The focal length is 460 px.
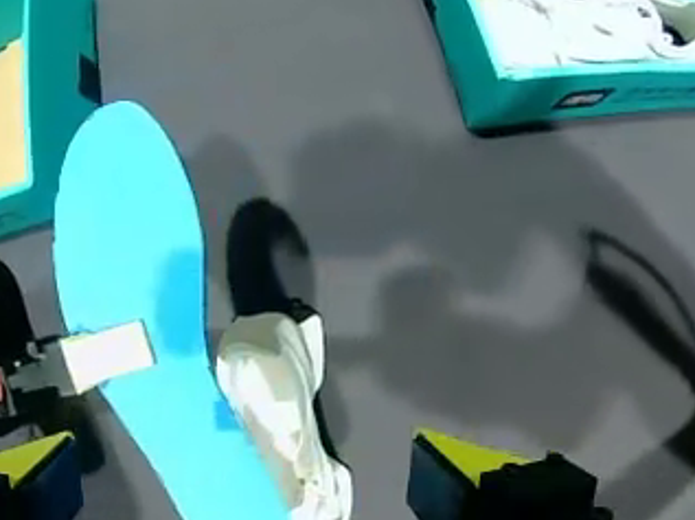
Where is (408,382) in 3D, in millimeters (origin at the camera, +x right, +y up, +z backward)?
(65, -122, -457)

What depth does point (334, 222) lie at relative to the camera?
463 mm

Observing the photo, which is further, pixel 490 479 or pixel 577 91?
pixel 577 91

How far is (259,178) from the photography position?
46.8cm

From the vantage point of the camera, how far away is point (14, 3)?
0.409 metres

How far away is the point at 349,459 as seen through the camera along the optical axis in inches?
18.12

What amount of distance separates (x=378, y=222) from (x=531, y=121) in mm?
195

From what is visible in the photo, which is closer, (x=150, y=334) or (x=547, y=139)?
(x=150, y=334)

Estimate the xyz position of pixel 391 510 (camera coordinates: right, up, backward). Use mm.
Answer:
(60, -269, -457)

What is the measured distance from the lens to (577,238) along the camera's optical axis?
0.446 m

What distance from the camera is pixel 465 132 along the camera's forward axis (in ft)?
1.491

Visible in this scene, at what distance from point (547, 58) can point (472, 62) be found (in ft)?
0.264

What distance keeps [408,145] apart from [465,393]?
0.834ft

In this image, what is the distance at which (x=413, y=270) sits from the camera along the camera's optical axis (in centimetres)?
45.8

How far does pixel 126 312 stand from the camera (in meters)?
0.198

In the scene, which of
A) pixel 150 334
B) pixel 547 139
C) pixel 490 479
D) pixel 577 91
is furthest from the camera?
pixel 547 139

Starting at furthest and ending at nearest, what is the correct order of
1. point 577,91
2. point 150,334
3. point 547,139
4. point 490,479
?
point 547,139
point 577,91
point 150,334
point 490,479

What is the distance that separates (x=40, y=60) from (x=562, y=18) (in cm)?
50.8

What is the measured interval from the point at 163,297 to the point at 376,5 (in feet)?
1.363

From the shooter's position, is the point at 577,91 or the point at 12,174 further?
the point at 12,174

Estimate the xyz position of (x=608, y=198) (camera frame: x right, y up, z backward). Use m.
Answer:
(0.286, 0.066, -0.443)

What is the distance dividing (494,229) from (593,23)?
0.229 meters

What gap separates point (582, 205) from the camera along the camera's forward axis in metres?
0.446
